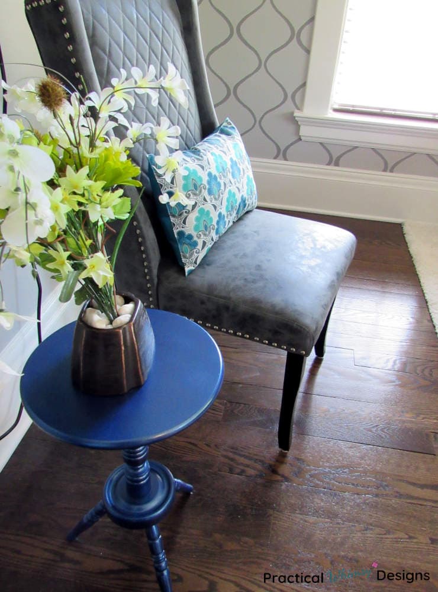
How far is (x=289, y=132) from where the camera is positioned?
230 cm

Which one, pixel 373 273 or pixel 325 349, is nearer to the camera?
pixel 325 349

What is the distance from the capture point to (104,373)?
0.81m

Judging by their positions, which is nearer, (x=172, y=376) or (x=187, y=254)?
(x=172, y=376)

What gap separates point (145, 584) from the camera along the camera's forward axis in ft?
3.44

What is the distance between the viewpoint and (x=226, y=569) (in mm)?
1074

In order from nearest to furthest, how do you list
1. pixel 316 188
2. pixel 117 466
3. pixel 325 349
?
pixel 117 466 → pixel 325 349 → pixel 316 188

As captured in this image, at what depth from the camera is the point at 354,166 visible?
2340 mm

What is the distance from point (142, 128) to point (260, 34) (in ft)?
5.27

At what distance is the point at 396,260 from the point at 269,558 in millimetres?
1486

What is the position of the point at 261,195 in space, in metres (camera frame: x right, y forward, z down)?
(0.23, 2.50, -0.54)

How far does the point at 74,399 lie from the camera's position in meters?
0.83

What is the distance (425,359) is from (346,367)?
0.96 feet

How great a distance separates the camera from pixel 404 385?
60.9 inches

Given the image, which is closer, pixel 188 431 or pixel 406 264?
pixel 188 431

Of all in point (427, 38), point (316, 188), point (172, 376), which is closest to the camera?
point (172, 376)

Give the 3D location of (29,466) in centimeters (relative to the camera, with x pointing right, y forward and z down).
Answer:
(-51, 125, 45)

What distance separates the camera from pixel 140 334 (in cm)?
82

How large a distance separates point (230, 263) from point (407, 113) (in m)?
1.49

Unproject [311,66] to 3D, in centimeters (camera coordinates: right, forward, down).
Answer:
(41, 210, -103)

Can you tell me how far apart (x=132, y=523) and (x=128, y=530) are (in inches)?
4.8

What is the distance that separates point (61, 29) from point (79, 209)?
19.2 inches

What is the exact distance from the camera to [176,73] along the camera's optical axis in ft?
2.35
